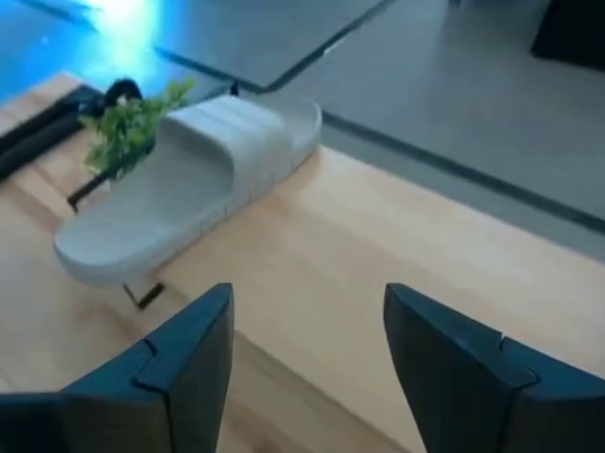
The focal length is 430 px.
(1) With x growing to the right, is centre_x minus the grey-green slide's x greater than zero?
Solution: yes
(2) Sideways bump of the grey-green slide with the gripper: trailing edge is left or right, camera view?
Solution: right
